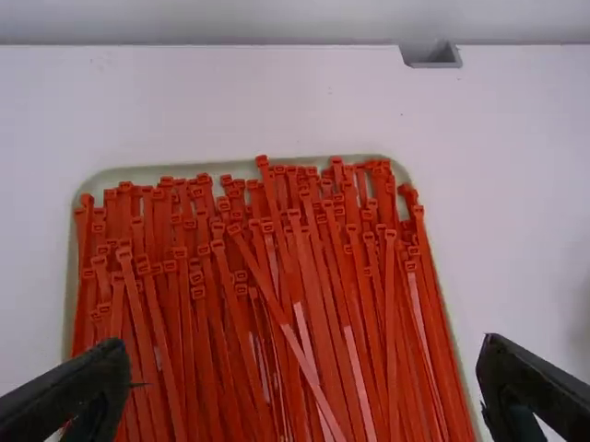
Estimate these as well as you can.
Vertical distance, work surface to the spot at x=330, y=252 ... 0.6in.
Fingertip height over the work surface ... 6.5in.
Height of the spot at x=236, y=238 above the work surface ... 0.7in.
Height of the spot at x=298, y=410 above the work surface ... 0.6in.
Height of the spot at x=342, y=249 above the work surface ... 0.8in.
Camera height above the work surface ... 10.4in.
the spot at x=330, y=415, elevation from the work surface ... 0.6in.
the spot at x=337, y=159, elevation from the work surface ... 0.6in.
